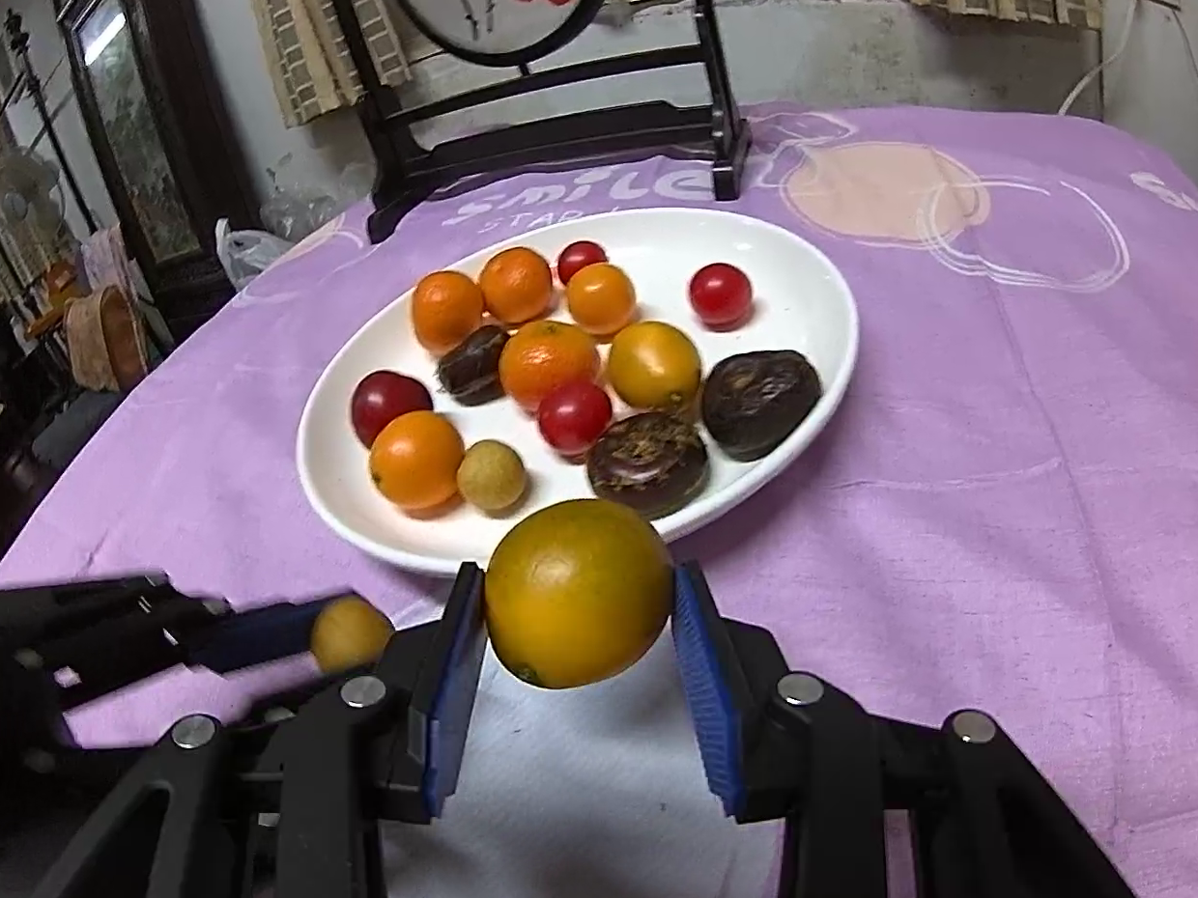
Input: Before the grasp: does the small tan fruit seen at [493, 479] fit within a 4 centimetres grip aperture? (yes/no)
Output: yes
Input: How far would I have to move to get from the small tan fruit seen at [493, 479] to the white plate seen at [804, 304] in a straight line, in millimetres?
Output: about 159 millimetres
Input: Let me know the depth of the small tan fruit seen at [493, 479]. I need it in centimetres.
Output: about 20.7 centimetres
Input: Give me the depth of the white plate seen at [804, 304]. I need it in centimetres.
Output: about 25.4 centimetres
